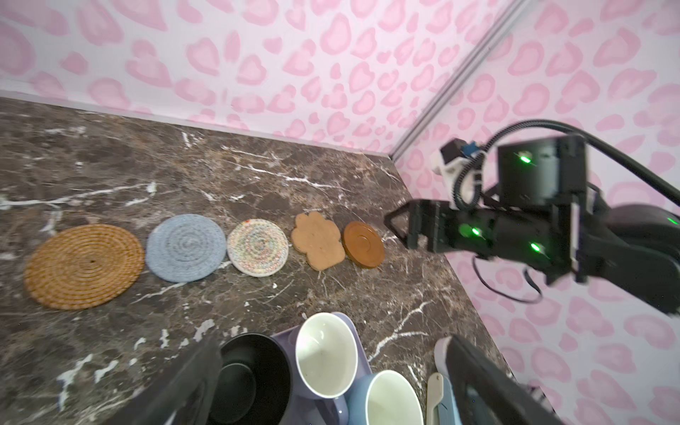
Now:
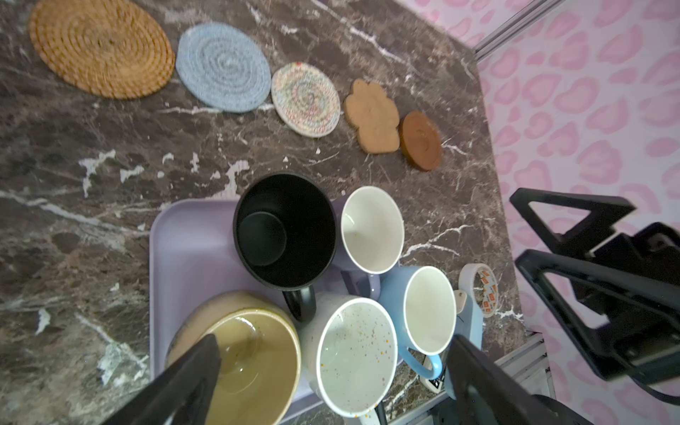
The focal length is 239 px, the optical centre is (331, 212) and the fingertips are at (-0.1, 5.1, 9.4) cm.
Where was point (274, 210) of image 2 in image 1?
[241, 359]
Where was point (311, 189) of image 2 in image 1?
[266, 342]
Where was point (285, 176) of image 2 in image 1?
[240, 338]
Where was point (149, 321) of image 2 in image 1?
out of view
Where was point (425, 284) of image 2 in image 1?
[390, 387]
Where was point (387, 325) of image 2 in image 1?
out of view
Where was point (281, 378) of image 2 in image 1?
out of view
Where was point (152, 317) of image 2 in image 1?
out of view
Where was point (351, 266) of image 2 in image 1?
[316, 396]
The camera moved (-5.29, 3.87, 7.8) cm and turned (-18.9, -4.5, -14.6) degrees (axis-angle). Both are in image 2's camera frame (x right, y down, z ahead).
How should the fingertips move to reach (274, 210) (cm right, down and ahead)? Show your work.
Same point in image 1: (241, 359)
Lens distortion: small, but non-square pixels can throw off triangulation
Estimated depth: about 27.4 cm
Right of the camera = (x - centre x) * depth / focal length = (274 - 331) * 27.4 / 239 = -6.5 cm
Down from the camera = (y - centre y) * depth / focal length = (210 - 212) * 27.4 / 239 = -0.2 cm
From the fingertips = (right, down, depth) - fingertips = (-6.5, -0.2, 27.4) - (-0.1, 5.1, 9.4) = (-6.4, -5.3, 18.0) cm
Is that point where the fingertips would close? no
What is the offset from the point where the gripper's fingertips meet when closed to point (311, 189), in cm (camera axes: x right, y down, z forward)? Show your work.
Same point in image 1: (266, 342)
Lens distortion: small, but non-square pixels can throw off triangulation
Estimated depth: about 21.4 cm
Right of the camera: about -1.8 cm
Down from the camera: about -1.9 cm
From the fingertips = (right, down, depth) - fingertips = (-1.8, -1.9, 21.4) - (-0.1, 5.1, 9.4) = (-1.7, -7.0, 12.0) cm
Is that point where the fingertips would close? no
